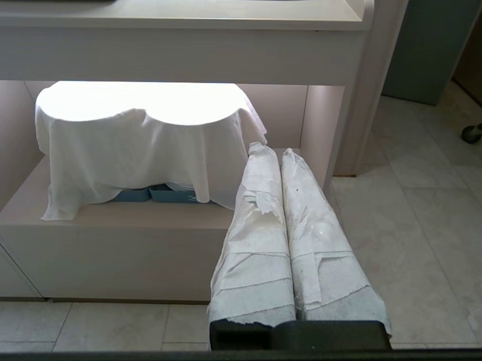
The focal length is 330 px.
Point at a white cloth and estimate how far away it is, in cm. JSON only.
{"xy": [133, 135], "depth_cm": 77.1}
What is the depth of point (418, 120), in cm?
191.3
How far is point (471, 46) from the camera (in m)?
2.15
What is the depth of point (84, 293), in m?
1.05
